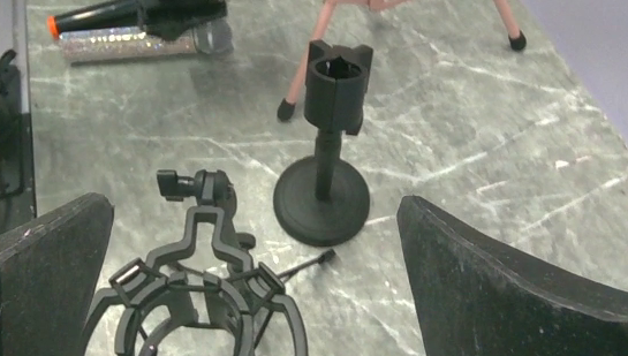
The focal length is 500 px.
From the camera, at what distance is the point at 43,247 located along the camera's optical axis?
10.5 centimetres

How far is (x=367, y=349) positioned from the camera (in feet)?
1.71

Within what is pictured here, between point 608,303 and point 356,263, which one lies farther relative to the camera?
point 356,263

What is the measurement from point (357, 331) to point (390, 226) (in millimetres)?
121

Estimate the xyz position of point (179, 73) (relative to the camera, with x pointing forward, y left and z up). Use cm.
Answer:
(66.1, 18.5, 14.3)

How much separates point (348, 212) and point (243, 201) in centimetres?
12.2

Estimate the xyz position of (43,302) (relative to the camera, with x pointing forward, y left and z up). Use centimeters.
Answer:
(10.6, 5.9, -2.7)

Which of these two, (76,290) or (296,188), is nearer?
(76,290)

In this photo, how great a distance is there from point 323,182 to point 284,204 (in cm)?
6.4

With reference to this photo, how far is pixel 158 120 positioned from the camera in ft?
2.06

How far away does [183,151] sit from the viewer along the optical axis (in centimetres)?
61.0

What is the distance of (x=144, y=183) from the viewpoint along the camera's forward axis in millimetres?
589

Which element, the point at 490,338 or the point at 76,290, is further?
the point at 76,290

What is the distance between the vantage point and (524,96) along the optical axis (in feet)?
2.18

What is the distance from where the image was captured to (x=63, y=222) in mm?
116

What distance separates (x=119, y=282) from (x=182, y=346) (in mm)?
327

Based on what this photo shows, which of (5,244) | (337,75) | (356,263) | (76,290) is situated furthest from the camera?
(356,263)

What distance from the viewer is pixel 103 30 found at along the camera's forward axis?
2.234 ft

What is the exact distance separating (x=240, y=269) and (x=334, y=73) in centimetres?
21.2

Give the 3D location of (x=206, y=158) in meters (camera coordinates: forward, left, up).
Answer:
(0.607, 0.133, 0.024)

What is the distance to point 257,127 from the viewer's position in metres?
0.63

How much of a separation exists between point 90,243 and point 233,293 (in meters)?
0.08

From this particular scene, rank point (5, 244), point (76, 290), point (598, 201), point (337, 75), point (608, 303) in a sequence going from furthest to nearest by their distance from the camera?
point (598, 201) > point (337, 75) > point (76, 290) > point (5, 244) > point (608, 303)
